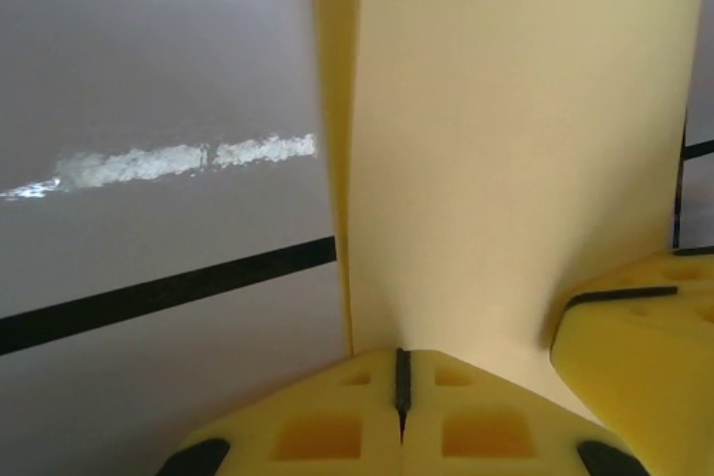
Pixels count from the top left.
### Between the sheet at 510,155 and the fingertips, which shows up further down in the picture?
The fingertips.

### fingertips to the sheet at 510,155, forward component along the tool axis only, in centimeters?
Around 2.0 cm.

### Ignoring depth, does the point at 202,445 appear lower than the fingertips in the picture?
Yes.

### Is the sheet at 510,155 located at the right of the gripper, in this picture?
Yes.

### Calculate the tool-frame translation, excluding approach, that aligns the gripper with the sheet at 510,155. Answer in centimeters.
Right 1.9 cm, up 3.1 cm.

